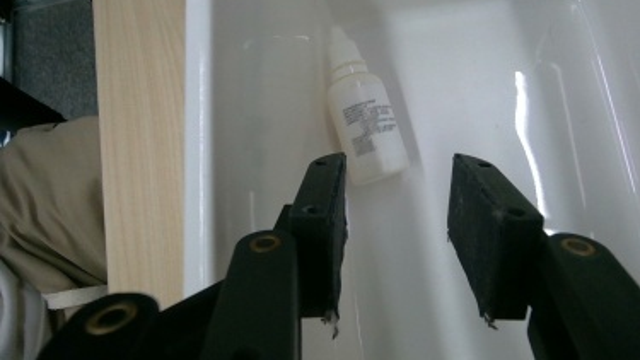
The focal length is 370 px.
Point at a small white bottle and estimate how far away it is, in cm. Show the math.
Position in the image: (360, 108)
Edges: (331, 111), (385, 94)
Size in pixels = sqrt((385 - 331)^2 + (111 - 94)^2) = 57 px
Real size ≈ 2.9 cm
Distance from the camera = focal length * real size / size in pixels = 370 * 2.9 / 57 = 18.8 cm
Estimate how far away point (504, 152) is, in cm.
20.3
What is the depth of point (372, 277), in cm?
20.0
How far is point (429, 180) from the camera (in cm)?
20.6
